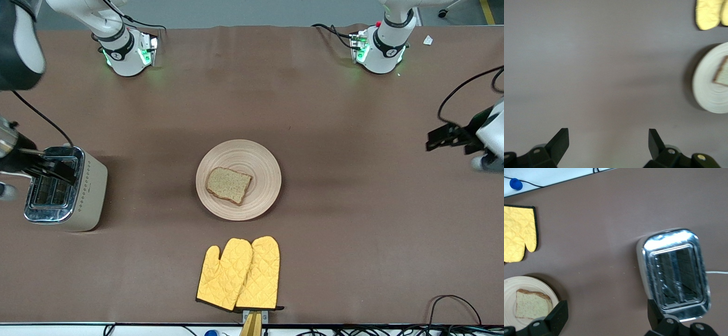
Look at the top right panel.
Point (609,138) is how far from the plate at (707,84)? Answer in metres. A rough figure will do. 0.49 m
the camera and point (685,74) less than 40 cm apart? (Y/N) N
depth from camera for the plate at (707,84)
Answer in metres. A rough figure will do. 0.57 m
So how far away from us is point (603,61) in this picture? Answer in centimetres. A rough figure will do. 51 cm
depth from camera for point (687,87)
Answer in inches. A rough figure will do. 23 in
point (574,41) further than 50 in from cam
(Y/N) N
